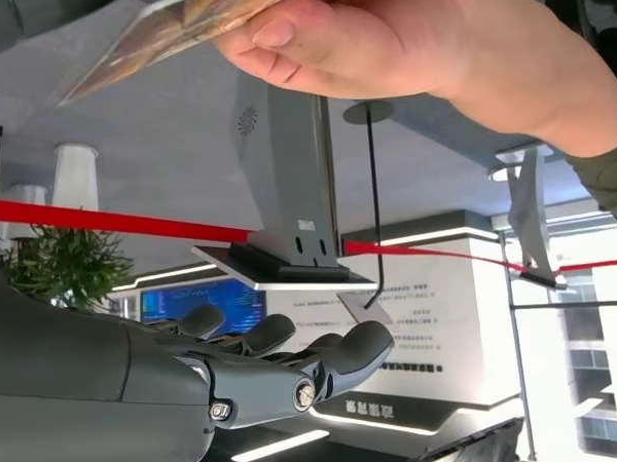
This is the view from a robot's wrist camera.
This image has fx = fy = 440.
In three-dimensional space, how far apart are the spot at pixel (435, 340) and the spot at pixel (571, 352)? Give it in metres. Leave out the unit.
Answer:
1.53
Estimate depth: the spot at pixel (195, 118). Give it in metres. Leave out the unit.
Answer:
2.39
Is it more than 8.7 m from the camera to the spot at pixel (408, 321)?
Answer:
No
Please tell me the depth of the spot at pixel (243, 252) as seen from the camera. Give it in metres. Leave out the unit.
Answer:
1.28
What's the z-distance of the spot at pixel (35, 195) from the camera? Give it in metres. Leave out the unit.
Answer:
3.17
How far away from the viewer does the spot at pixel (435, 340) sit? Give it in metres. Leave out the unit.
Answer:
5.12
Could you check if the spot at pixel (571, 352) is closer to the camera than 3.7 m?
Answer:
No
